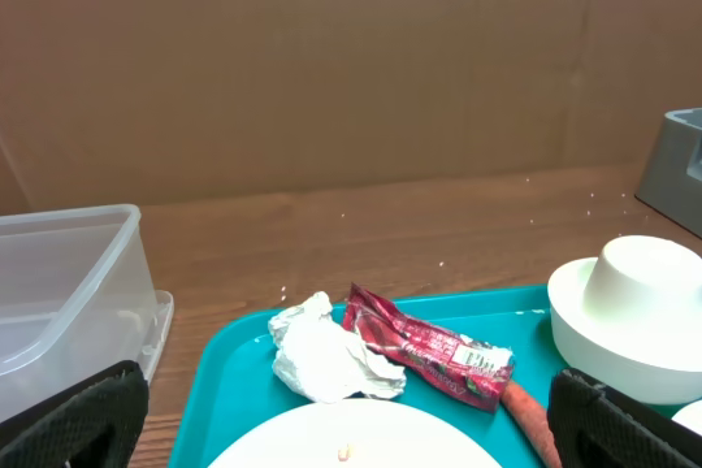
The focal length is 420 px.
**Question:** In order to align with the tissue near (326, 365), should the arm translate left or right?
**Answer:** Left

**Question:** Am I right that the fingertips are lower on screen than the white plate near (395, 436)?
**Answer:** No

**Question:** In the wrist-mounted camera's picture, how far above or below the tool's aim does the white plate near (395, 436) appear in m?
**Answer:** 0.143 m down

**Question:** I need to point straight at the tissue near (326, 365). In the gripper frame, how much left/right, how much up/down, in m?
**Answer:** 0.015 m left, 0.129 m down

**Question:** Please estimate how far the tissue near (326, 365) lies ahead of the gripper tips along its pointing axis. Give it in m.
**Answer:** 0.143 m

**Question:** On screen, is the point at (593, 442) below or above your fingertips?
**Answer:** Below

